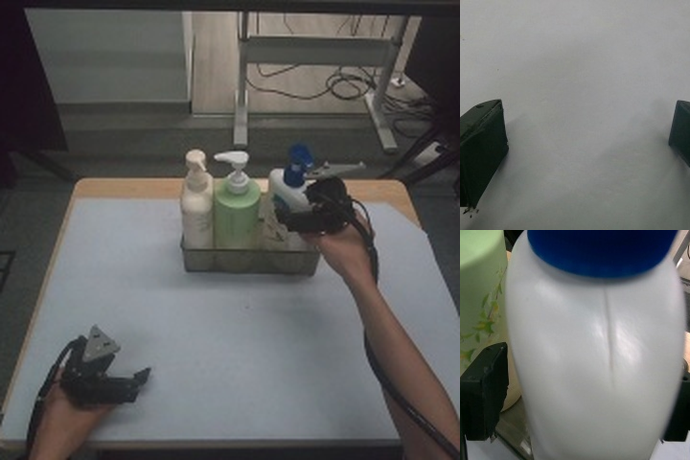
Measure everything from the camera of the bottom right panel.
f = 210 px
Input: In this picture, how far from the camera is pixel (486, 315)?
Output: 11 centimetres
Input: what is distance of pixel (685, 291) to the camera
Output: 142 centimetres
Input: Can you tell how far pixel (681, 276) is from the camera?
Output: 151 centimetres
